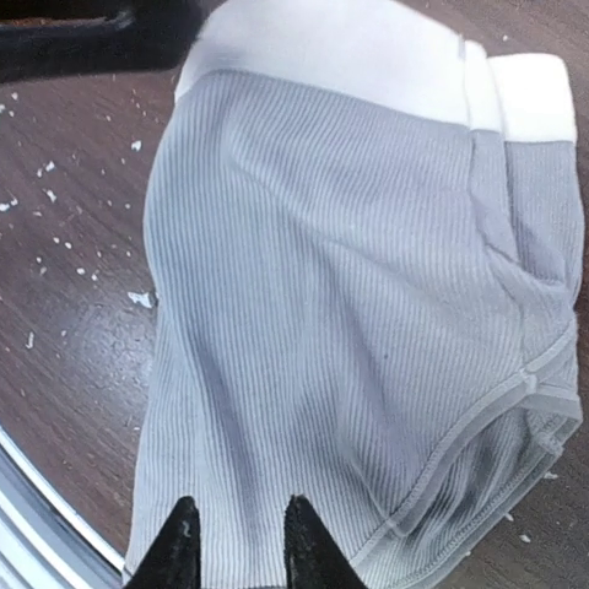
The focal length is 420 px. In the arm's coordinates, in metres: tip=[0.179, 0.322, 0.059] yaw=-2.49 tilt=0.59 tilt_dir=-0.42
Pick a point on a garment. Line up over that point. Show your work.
Garment: at (365, 220)
Going straight down, the gripper lands at: (279, 467)
Gap right in the image ≈ 0.030 m
Gap up in the image ≈ 0.080 m
Image right, in the arm's axes = (cos(yaw), sin(yaw)) = (cos(-2.49), sin(-2.49)) = (-0.795, -0.606)
Image up, in the arm's axes = (-sin(yaw), cos(yaw)) = (0.606, -0.795)
Move = gap right × image right + gap up × image up = 0.030 × (-0.795, -0.606) + 0.080 × (0.606, -0.795) = (0.025, -0.082) m
Target = tip + move = (0.179, 0.322) + (0.025, -0.082) = (0.204, 0.240) m
Length of the move = √(0.025² + (-0.082)²) = 0.086 m
Already lined up (within 0.02 m)? 0.086 ≥ 0.02, so no
